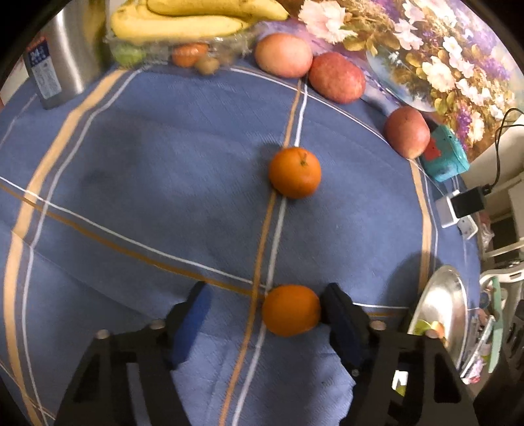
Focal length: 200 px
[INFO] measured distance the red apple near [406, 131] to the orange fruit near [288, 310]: 26.7 cm
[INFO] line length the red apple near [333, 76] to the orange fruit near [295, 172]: 16.6 cm
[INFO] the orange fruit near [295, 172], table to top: 2.8 cm
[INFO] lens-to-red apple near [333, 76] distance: 17.9 cm
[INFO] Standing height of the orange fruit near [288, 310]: 2.9 cm
